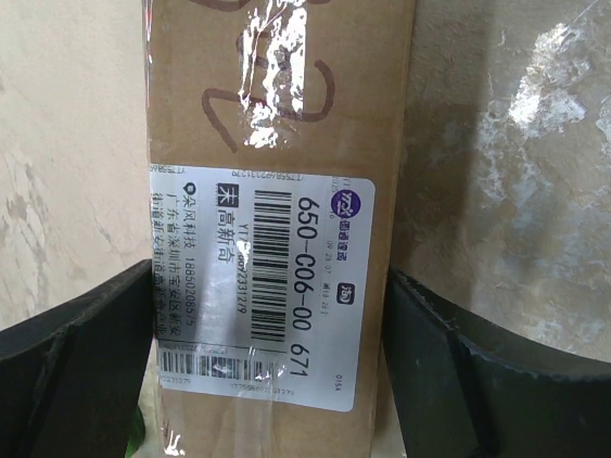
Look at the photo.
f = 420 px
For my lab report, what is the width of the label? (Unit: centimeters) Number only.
6.3
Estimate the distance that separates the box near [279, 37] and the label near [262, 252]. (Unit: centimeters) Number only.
5.9
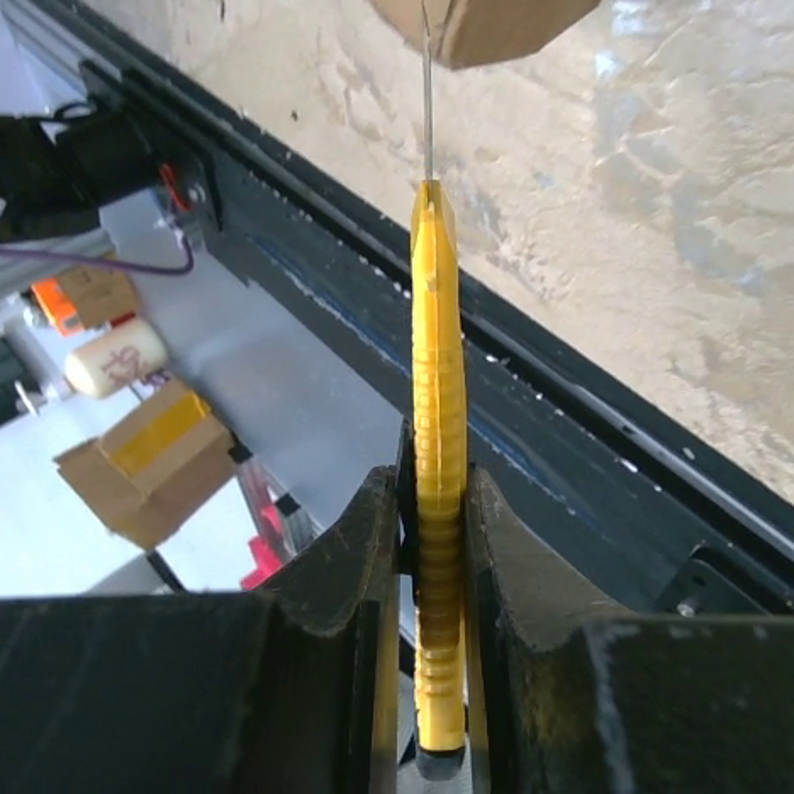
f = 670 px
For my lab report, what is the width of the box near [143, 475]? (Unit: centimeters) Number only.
18.6
